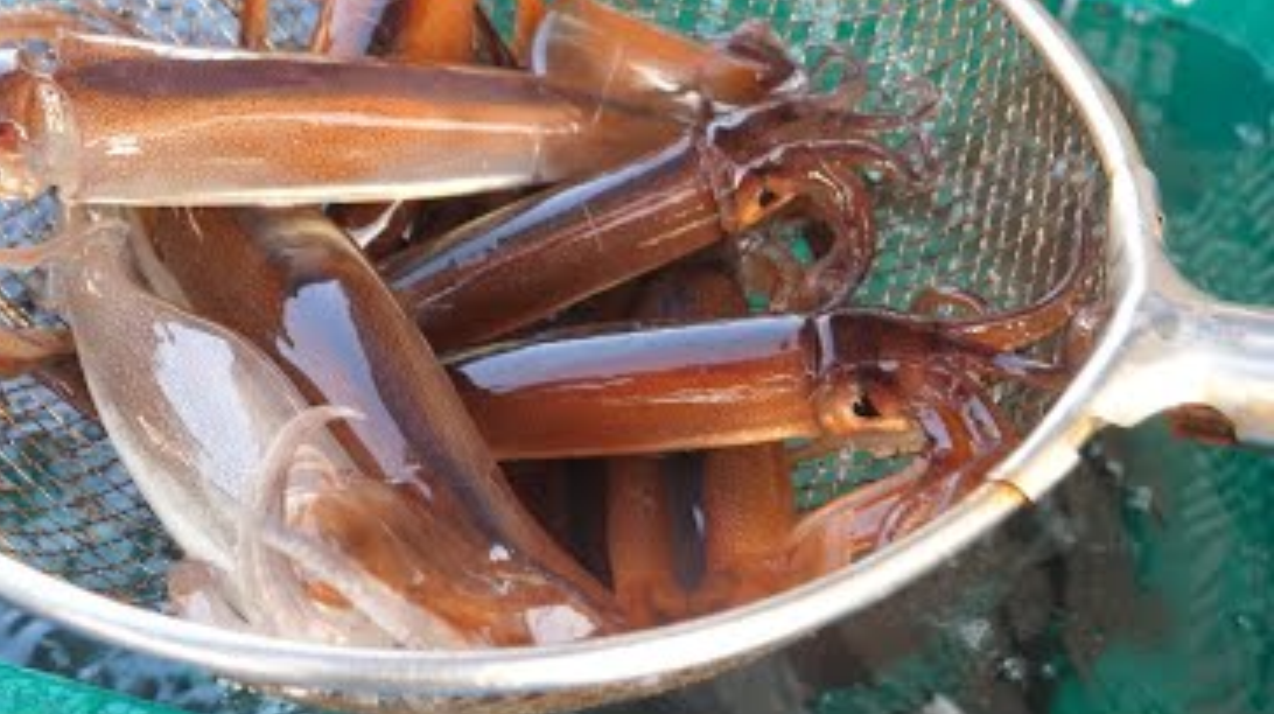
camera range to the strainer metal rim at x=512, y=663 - 61cm
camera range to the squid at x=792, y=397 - 74cm
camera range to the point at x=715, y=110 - 86cm
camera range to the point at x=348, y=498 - 67cm
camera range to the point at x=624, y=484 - 74cm
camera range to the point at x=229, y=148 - 77cm
